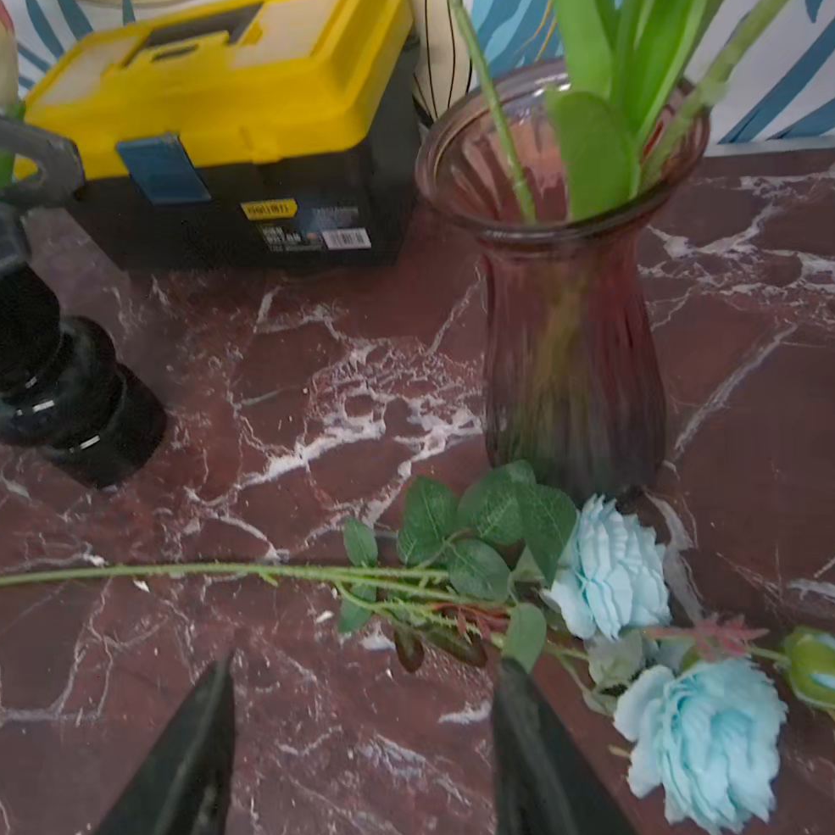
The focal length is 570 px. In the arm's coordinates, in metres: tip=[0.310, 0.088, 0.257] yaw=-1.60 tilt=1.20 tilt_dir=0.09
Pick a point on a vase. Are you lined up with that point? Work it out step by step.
Vase: at (571, 366)
Going straight down, the gripper lands at: (512, 828)
Error right in the image ≈ 0.063 m
Error up in the image ≈ 0.142 m
Image right, in the arm's axes = (cos(yaw), sin(yaw)) = (cos(-1.60), sin(-1.60)) = (-0.029, -1.000)
Image up, in the arm's axes = (-sin(yaw), cos(yaw)) = (1.000, -0.029)
Move = error right × image right + error up × image up = 0.063 × (-0.029, -1.000) + 0.142 × (1.000, -0.029) = (0.140, -0.067) m
New position = tip + move = (0.310, 0.088) + (0.140, -0.067) = (0.450, 0.021) m
Distance to move = √(0.140² + (-0.067)²) = 0.155 m
Lined up (within 0.02 m)? 0.155 ≥ 0.02, so no
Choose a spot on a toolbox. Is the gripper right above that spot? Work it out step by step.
Toolbox: at (238, 112)
Going straight down, the gripper lands at: (512, 828)
Error right in the image ≈ -0.115 m
Error up in the image ≈ 0.377 m
Image right, in the arm's axes = (cos(yaw), sin(yaw)) = (cos(-1.60), sin(-1.60)) = (-0.029, -1.000)
Image up, in the arm's axes = (-sin(yaw), cos(yaw)) = (1.000, -0.029)
Move = error right × image right + error up × image up = -0.115 × (-0.029, -1.000) + 0.377 × (1.000, -0.029) = (0.380, 0.104) m
New position = tip + move = (0.310, 0.088) + (0.380, 0.104) = (0.690, 0.192) m
Distance to move = √(0.380² + 0.104²) = 0.394 m
Lined up (within 0.02 m)? 0.394 ≥ 0.02, so no
